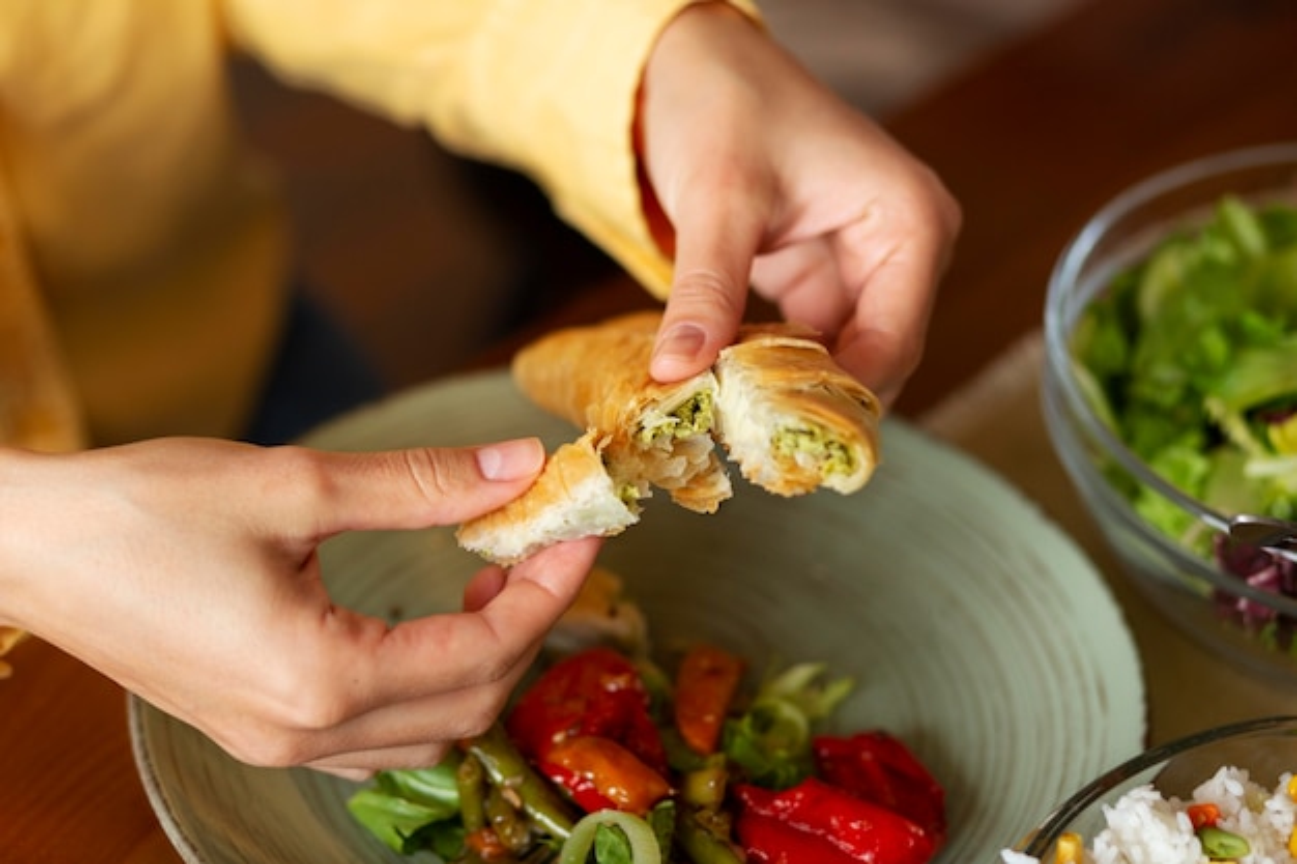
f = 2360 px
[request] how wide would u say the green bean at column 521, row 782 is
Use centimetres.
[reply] Approximately 0.8 centimetres.
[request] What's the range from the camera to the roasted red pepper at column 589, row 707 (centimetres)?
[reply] The camera is 68.1 centimetres from the roasted red pepper at column 589, row 707.
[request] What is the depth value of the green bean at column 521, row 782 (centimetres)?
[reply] It's roughly 66.9 centimetres from the lens.
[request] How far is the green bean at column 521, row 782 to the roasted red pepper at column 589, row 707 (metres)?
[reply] About 0.030 metres apart.
